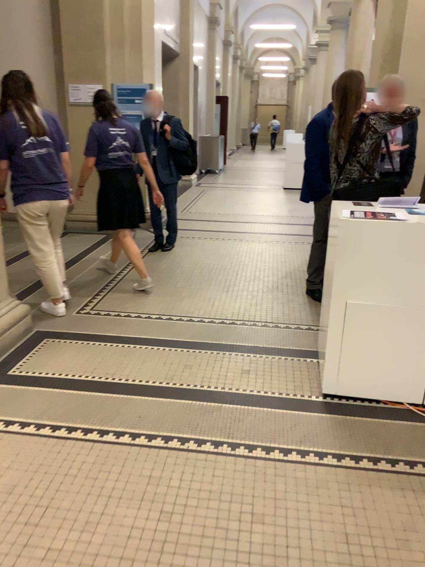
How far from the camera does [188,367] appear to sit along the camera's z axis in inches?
113

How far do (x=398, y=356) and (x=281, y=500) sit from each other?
1020 millimetres

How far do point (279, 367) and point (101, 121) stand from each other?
2.39 m

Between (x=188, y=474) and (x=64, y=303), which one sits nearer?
(x=188, y=474)

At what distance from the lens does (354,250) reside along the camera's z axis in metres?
2.33

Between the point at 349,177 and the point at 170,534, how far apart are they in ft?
7.85

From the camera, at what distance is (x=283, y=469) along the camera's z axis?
2023 mm

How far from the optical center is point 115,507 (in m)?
1.83

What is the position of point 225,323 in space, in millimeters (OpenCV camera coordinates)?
(107, 346, 3529)

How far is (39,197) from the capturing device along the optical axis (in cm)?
321

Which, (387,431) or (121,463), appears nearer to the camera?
(121,463)

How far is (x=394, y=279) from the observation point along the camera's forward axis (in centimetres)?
233

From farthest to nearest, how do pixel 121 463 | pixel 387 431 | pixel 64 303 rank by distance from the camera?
pixel 64 303 → pixel 387 431 → pixel 121 463

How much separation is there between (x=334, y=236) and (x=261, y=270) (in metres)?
2.34

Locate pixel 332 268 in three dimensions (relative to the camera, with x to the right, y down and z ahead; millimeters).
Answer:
(610, -47, 2379)

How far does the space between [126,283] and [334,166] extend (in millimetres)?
2102

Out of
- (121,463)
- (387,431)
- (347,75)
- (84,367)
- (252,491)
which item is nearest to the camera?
(252,491)

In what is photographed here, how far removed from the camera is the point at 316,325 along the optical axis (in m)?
3.50

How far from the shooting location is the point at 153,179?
425cm

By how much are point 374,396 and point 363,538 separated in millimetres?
950

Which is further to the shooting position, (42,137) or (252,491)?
(42,137)

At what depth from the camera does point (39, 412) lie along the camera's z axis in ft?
7.75

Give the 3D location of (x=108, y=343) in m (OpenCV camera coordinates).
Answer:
(-0.70, 0.45, 3.18)
